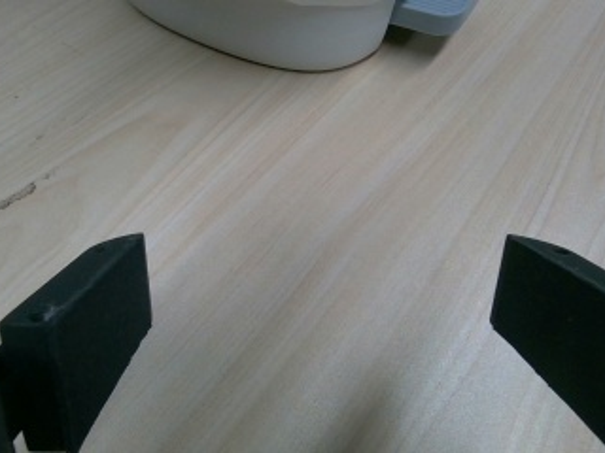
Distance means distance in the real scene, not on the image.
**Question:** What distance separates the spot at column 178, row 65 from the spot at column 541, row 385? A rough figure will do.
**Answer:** around 9 inches

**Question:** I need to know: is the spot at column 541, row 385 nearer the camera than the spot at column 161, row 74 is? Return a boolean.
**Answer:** true

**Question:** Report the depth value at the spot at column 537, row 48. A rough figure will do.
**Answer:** around 9 inches

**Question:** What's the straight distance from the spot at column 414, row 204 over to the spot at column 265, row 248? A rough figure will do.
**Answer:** around 3 inches

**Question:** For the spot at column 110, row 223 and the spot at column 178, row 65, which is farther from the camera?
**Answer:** the spot at column 178, row 65

